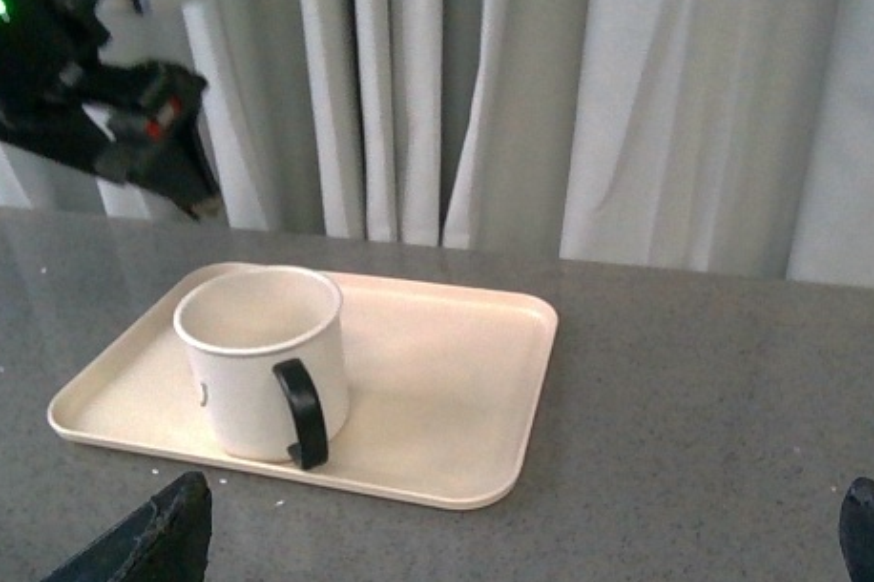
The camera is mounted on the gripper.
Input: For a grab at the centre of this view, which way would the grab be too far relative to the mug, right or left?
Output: Right.
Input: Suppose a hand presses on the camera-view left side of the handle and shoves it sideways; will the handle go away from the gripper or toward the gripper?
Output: Toward the gripper.
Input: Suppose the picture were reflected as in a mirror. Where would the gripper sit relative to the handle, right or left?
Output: Left.
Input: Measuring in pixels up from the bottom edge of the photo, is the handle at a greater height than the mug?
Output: No.
